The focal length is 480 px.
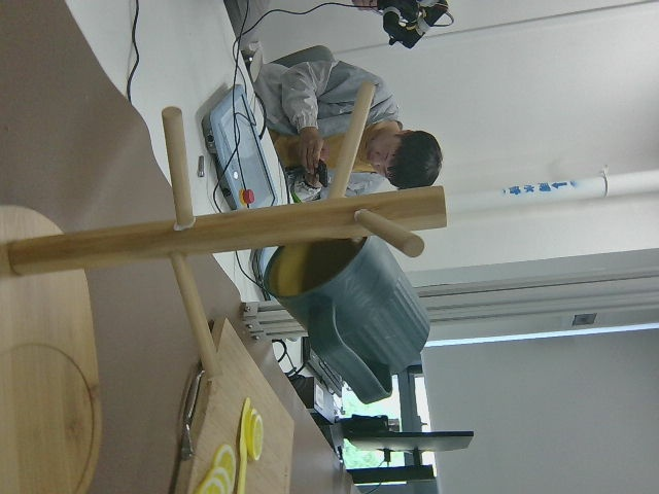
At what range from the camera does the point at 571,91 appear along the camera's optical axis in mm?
2513

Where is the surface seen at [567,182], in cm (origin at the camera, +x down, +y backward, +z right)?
(-36.3, -258.1, 128.2)

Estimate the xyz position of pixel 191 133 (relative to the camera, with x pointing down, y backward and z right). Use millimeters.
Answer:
(-209, -857, -249)

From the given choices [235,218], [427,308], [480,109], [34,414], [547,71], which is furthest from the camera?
[480,109]

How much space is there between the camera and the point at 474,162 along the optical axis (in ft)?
9.38

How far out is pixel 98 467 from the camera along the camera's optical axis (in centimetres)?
38.4

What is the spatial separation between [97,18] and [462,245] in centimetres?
234.7

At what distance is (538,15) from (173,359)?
2436 millimetres

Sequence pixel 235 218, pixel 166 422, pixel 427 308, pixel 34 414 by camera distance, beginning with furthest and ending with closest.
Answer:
1. pixel 427 308
2. pixel 166 422
3. pixel 34 414
4. pixel 235 218

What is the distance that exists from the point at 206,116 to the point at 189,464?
2.093ft

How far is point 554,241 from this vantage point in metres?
2.62

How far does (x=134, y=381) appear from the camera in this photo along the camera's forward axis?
0.45 meters

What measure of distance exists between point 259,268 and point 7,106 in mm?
736

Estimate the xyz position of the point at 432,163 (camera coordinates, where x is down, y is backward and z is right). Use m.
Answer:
(-0.290, -1.602, 0.344)

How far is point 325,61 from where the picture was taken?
1.74m

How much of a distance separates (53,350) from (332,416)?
1.15 meters

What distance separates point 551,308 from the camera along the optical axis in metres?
0.65

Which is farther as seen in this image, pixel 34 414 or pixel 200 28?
pixel 200 28

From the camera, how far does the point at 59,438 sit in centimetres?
33.7

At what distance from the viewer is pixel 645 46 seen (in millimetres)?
2324

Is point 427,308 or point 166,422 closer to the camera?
point 166,422

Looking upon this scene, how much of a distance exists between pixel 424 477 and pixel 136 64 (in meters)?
1.27

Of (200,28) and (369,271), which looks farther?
(200,28)
